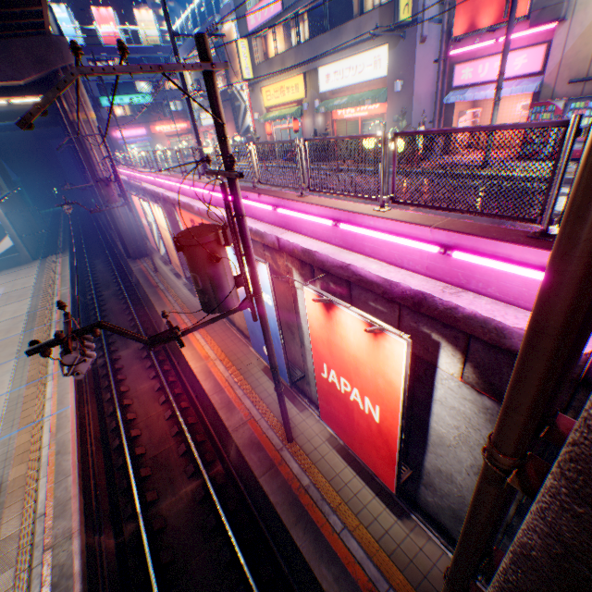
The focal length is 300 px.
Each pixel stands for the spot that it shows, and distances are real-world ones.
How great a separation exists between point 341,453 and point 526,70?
16681mm

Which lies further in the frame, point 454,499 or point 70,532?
point 70,532

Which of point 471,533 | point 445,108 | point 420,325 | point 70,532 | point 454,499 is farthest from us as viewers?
point 445,108

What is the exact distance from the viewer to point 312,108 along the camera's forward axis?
2030cm

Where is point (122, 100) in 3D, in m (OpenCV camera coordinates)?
(-27.34, -30.84, 46.66)

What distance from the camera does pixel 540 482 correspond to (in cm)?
205

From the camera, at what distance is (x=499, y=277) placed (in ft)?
12.9

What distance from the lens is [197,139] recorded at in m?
13.3

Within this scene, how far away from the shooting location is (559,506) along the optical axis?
162cm

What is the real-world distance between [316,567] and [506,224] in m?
9.28

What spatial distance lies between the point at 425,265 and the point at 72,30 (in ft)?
205

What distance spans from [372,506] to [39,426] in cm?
1228

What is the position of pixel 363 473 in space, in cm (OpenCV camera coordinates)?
(189, 498, 832)

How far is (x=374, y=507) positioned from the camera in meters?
7.57

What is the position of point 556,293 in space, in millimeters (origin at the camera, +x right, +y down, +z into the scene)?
(1295, -11, 1472)

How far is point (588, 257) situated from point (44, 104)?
548cm

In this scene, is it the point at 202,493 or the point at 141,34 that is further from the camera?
the point at 141,34

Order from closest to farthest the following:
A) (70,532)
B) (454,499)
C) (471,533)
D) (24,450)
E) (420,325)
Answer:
(471,533)
(420,325)
(454,499)
(70,532)
(24,450)

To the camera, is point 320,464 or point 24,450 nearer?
point 320,464

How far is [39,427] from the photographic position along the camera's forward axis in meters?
11.2

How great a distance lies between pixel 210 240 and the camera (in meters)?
5.25

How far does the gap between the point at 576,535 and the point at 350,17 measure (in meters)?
21.8

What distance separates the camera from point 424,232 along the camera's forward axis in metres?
4.59
